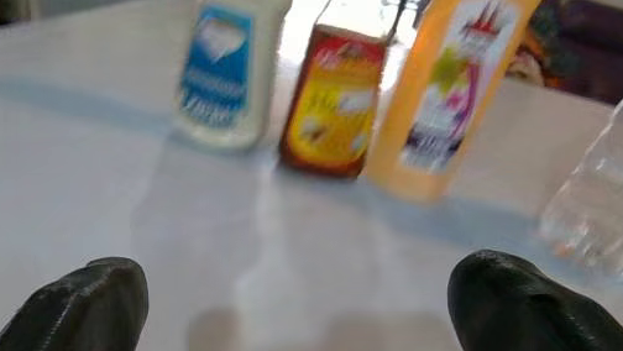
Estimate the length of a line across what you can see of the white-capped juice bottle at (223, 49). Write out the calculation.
Real size: about 4.9 cm
Endpoints: (190, 46), (276, 56)
Apparent size = sqrt((276 - 190)^2 + (56 - 46)^2) = 87 px
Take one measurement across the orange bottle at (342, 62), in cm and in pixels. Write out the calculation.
Real size: about 4.3 cm
Endpoints: (306, 53), (380, 72)
Apparent size = sqrt((380 - 306)^2 + (72 - 53)^2) = 76 px
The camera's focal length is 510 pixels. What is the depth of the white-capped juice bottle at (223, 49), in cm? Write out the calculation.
Depth = focal length * real size / apparent size = 510 * 4.9 / 87 = 28.7 cm
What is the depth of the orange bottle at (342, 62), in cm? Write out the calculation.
Depth = focal length * real size / apparent size = 510 * 4.3 / 76 = 28.9 cm
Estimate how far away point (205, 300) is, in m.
0.201
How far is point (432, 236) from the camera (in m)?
0.286
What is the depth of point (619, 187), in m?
0.272
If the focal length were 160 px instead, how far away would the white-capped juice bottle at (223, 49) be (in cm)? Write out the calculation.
Depth = focal length * real size / apparent size = 160 * 4.9 / 87 = 9.0 cm
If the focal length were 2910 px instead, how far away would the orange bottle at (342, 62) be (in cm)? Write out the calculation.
Depth = focal length * real size / apparent size = 2910 * 4.3 / 76 = 164.6 cm
